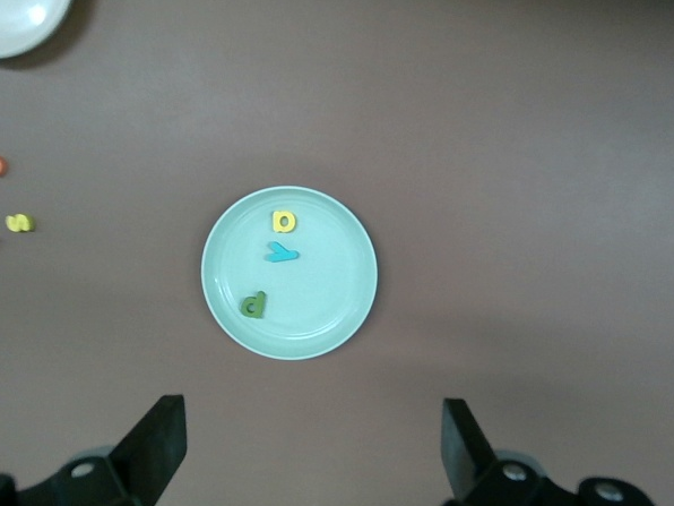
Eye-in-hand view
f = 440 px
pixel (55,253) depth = 52.8 centimeters.
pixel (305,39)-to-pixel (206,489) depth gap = 7.6 centimeters.
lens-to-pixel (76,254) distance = 52.8 centimeters.
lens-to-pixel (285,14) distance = 48.3 centimeters.
